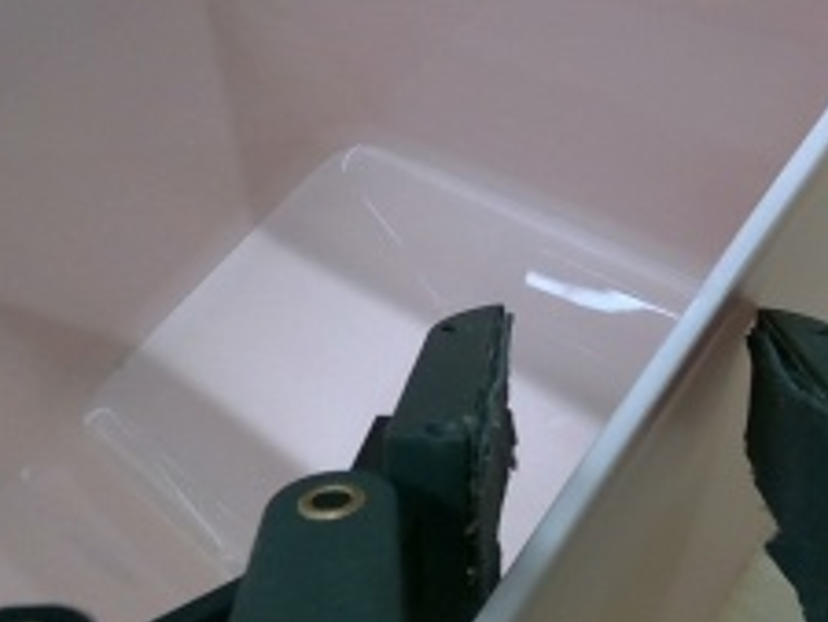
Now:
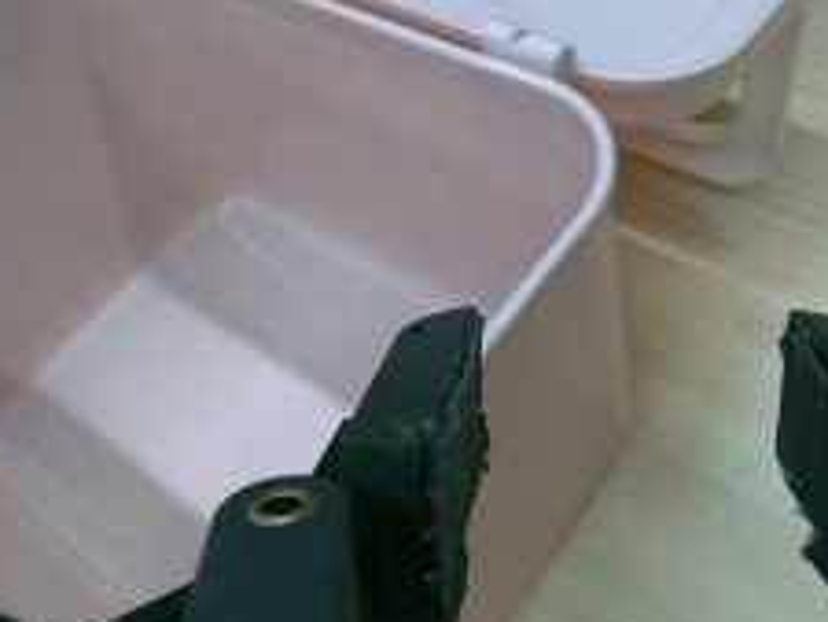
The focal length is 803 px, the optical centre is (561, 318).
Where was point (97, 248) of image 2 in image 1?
[213, 198]
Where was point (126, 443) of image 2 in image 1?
[248, 408]
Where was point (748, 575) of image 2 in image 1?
out of view
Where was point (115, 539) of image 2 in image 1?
[240, 512]
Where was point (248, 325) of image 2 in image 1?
[377, 279]
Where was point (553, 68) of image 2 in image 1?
out of view
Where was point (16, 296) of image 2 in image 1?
[130, 247]
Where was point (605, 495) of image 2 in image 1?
hidden
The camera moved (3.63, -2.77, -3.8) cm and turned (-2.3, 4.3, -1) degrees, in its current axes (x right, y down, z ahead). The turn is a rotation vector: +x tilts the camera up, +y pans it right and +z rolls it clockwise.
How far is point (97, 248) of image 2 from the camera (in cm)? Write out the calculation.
Same point in image 1: (213, 198)
Lens distortion: small
Without the rotation = (213, 198) rotated by (2.3, -4.3, 1) degrees = (139, 153)
Disparity in y = 153 − 248 = -95 px
Pixels from centre = 153 − 318 = -165 px
Depth = (focal length × move down − pixels from centre × move ahead) / disparity = (803 × (-2.77) − (-165) × (-3.8)) / (-95) = (-2224.31 − 627) / (-95) = -2851.31 / (-95) = 30.0 cm
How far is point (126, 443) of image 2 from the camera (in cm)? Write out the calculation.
Same point in image 1: (248, 408)
Lens distortion: small
Without the rotation = (248, 408) rotated by (2.3, -4.3, 1) degrees = (176, 372)
Disparity in y = 372 − 443 = -71 px
Pixels from centre = 372 − 318 = 54 px
Depth = (focal length × move down − pixels from centre × move ahead) / disparity = (803 × (-2.77) − 54 × (-3.8)) / (-71) = (-2224.31 − (-205.2)) / (-71) = -2019.11 / (-71) = 28.4 cm
